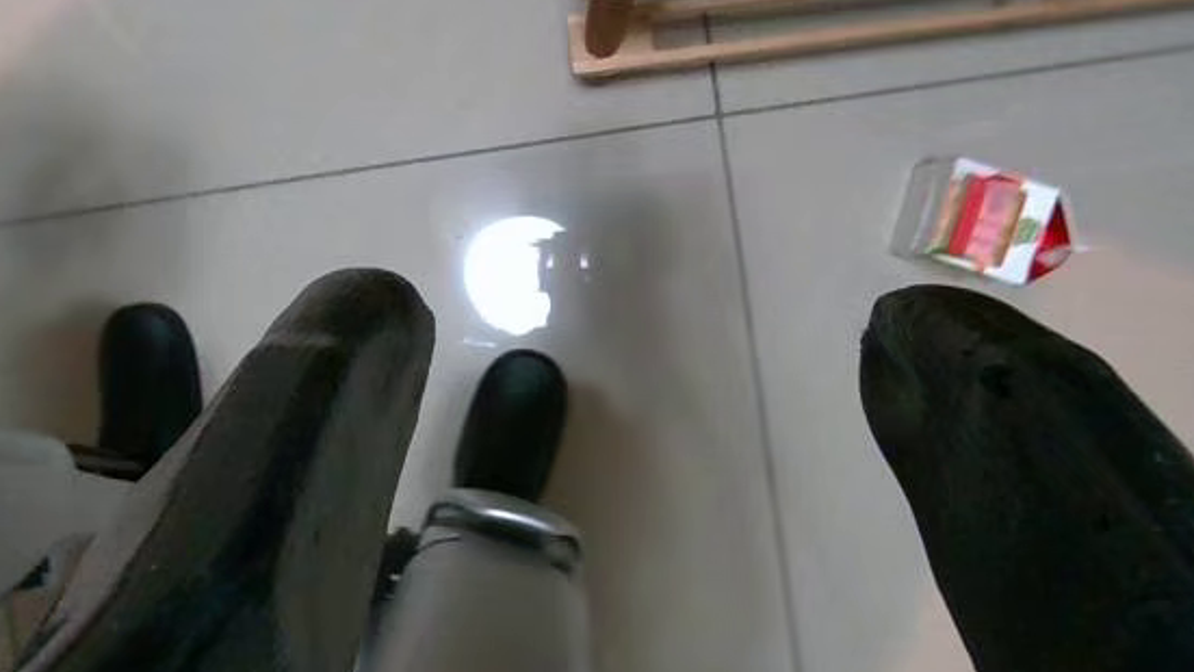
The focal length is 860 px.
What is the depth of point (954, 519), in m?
0.08
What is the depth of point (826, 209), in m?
0.64
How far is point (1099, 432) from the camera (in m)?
0.07
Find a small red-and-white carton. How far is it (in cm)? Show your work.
Pixel: (984, 220)
Edge pixels: (975, 272), (1001, 169)
Size in pixels = √((1001 - 975)² + (272 - 169)²) = 106 px
True size ≈ 7.2 cm
Distance from the camera = focal length × true size / size in pixels = 860 × 7.2 / 106 = 58.4 cm
